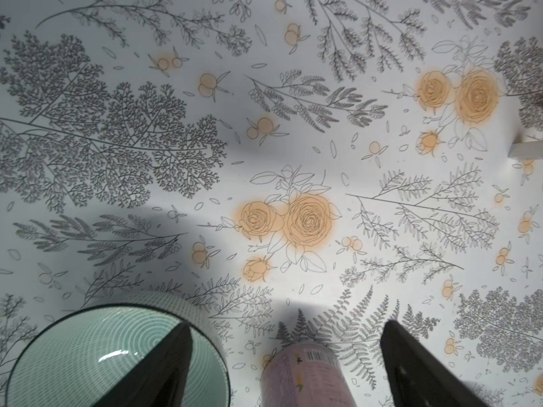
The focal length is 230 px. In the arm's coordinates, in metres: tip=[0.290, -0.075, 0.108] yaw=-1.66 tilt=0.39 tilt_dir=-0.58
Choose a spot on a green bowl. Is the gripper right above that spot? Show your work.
Green bowl: at (78, 358)
Where the gripper would land: (262, 252)
Gap right in the image ≈ -0.125 m
Gap up in the image ≈ -0.053 m
Image right, in the arm's axes = (cos(yaw), sin(yaw)) = (cos(-1.66), sin(-1.66)) = (-0.089, -0.996)
Image up, in the arm's axes = (-sin(yaw), cos(yaw)) = (0.996, -0.089)
Move = gap right × image right + gap up × image up = -0.125 × (-0.089, -0.996) + (-0.053) × (0.996, -0.089) = (-0.042, 0.129) m
Target = tip + move = (0.290, -0.075) + (-0.042, 0.129) = (0.248, 0.054) m
Distance to move = √((-0.042)² + 0.129²) = 0.136 m
Lined up (within 0.02 m)? 0.136 ≥ 0.02, so no
